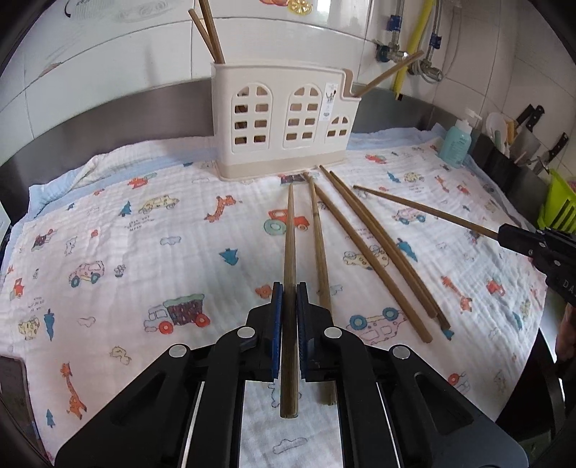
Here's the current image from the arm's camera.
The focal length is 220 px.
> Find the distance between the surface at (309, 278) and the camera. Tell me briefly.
Around 0.179 m.
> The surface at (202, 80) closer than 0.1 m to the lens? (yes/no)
no
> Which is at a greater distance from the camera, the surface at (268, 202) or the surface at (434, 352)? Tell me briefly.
Looks like the surface at (268, 202).
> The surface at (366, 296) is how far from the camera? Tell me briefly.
Roughly 0.171 m.
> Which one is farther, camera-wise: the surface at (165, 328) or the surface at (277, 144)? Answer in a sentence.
That's the surface at (277, 144).
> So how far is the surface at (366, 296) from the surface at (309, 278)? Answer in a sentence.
The distance is about 0.050 m.
